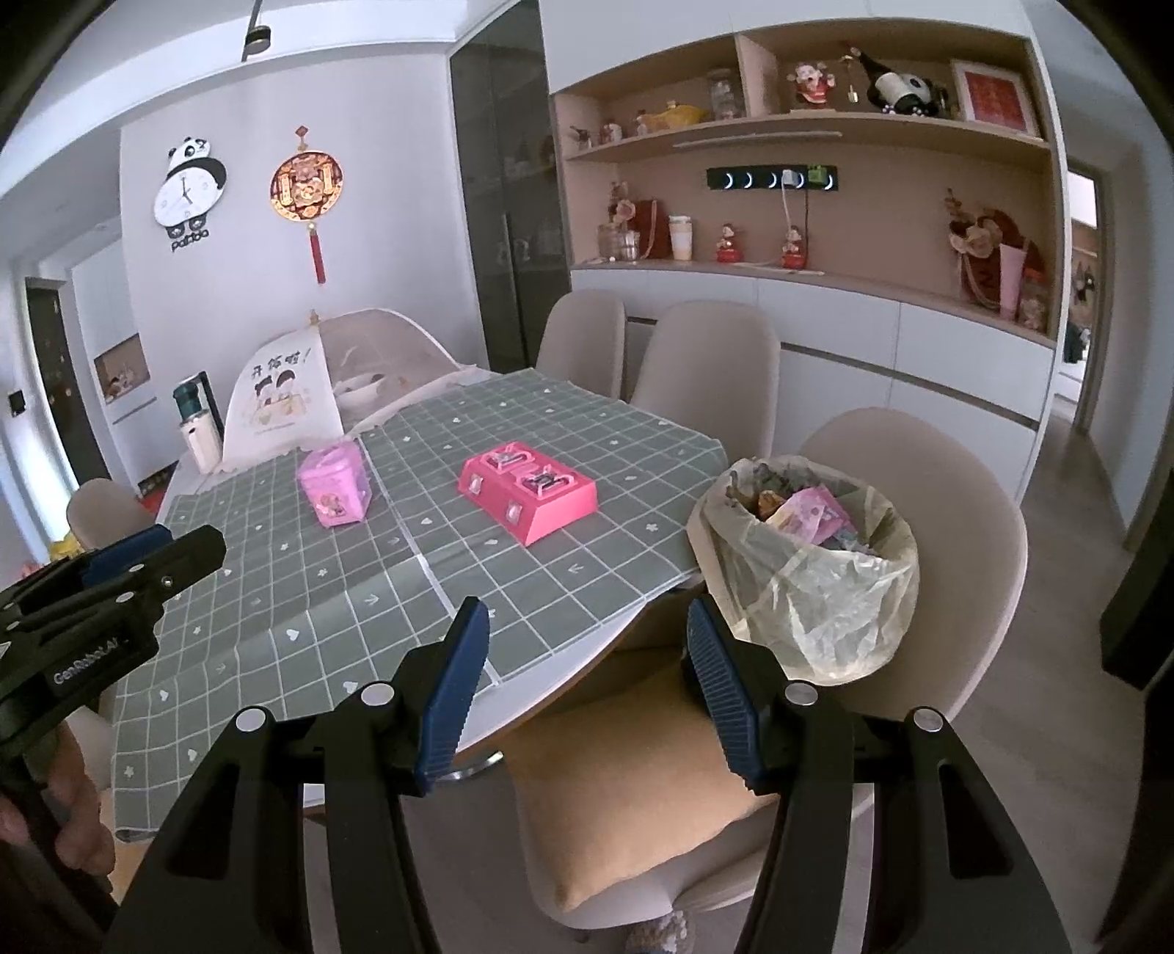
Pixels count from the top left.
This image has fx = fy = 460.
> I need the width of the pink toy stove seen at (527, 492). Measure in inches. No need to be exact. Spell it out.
Four inches
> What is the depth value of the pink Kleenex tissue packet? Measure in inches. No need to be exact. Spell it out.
Sixteen inches
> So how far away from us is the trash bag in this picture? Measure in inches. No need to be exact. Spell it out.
Thirteen inches
